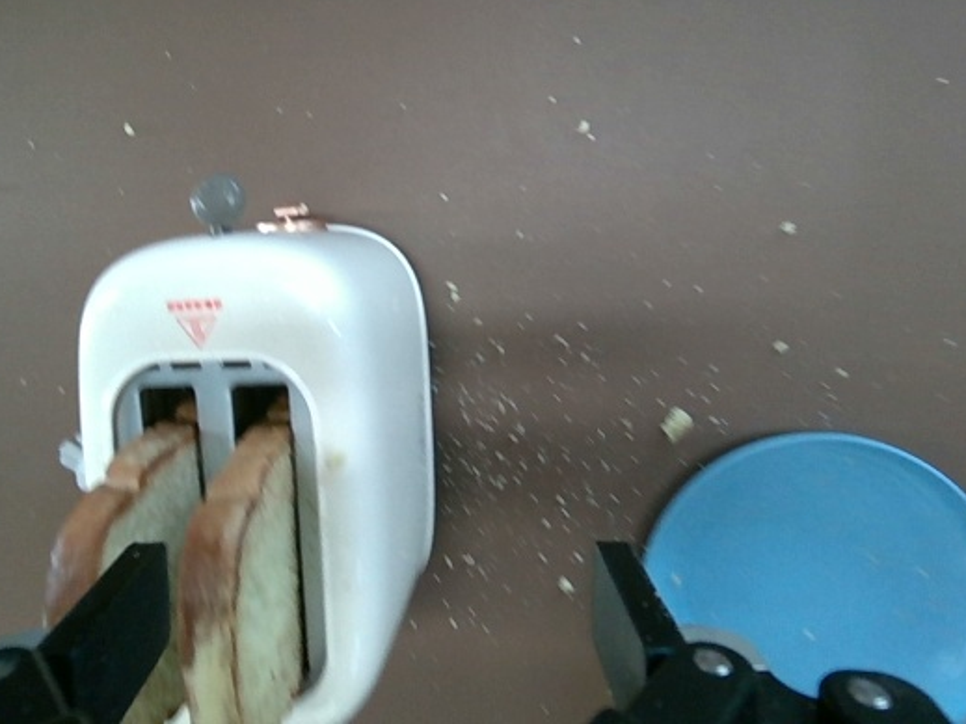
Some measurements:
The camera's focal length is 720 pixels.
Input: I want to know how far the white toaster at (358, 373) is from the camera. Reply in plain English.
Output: The camera is 29.7 centimetres from the white toaster at (358, 373).
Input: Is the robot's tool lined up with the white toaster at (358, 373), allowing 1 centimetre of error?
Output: no
